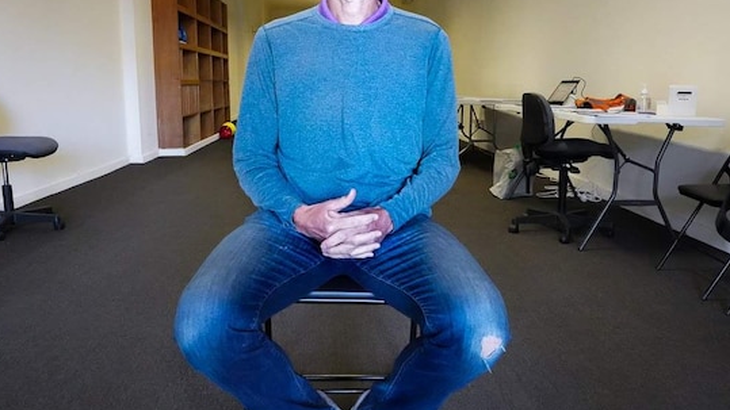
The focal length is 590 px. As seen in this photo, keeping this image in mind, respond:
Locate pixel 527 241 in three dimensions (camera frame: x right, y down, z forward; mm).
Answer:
(906, 202, 3264)

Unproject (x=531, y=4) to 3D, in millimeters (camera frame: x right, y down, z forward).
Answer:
(1605, -1932, 5591)

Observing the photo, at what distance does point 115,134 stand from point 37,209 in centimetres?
224

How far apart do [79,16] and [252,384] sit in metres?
4.75

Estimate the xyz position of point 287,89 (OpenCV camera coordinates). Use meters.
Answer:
(-0.16, -0.24, 1.24)

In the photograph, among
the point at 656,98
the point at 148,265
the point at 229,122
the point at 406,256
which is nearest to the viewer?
the point at 406,256

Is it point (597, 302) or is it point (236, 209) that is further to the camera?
point (236, 209)

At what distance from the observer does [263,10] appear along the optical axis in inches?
618

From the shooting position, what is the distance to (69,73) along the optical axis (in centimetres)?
467

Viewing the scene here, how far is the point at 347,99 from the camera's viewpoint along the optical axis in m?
1.21

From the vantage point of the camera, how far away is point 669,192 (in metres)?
3.60

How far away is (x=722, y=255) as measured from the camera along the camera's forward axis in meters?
2.97

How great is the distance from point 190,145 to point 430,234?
6545mm

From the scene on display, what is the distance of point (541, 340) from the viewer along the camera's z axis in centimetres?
199

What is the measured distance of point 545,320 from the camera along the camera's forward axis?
2162 millimetres

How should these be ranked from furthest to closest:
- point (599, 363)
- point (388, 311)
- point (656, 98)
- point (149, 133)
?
point (149, 133) → point (656, 98) → point (388, 311) → point (599, 363)

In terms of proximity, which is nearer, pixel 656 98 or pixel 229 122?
pixel 656 98

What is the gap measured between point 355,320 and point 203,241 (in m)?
1.32

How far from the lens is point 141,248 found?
301 centimetres

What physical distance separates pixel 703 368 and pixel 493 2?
5719 mm

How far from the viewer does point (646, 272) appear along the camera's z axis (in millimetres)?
2727

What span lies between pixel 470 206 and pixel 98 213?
8.20ft
